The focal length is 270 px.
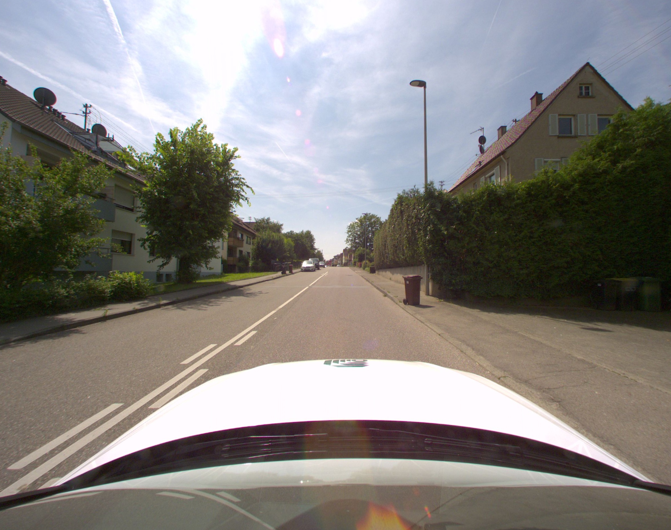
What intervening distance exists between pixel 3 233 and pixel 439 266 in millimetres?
12268

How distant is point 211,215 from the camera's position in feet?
50.4

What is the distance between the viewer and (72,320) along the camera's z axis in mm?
6581

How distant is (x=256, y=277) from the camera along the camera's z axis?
902 inches

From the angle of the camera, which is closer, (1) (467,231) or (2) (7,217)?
(2) (7,217)

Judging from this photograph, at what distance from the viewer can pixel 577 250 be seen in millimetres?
8828

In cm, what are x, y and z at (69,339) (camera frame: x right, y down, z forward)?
(-527, 144, 547)

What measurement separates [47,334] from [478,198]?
39.8 feet

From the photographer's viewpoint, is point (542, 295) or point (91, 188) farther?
point (542, 295)

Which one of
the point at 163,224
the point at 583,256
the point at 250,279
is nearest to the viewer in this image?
the point at 583,256

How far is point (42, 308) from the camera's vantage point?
728 cm

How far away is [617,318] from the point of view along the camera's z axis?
710cm

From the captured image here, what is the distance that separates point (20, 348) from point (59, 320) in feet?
6.28

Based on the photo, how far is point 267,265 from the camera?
3880 centimetres

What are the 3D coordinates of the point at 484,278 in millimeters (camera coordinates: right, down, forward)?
(5321, 468, 9412)

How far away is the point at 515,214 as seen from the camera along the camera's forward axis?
9.03 meters

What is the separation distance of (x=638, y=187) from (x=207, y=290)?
16.9 metres

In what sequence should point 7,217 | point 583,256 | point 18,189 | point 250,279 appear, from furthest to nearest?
point 250,279 > point 583,256 > point 18,189 > point 7,217

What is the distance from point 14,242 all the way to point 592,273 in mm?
16765

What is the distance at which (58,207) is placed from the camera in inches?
278

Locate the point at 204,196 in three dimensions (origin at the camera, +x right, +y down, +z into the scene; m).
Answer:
(-7.20, -3.75, 14.82)

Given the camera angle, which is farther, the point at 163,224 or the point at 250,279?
the point at 250,279

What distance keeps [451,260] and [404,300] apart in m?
2.43
